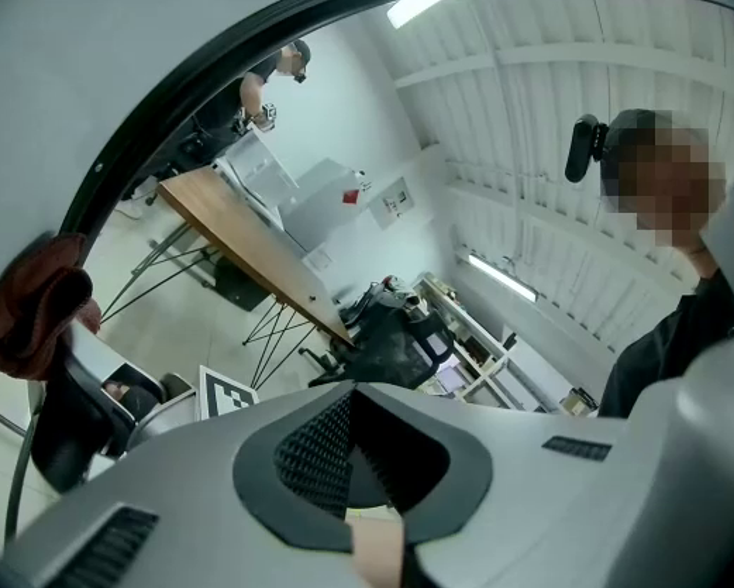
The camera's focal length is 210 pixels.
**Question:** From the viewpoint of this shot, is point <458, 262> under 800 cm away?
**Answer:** yes

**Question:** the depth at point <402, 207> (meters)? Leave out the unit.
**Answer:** 2.714

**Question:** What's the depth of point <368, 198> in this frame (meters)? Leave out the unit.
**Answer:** 2.427

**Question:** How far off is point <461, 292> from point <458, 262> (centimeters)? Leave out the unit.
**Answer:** 89.2

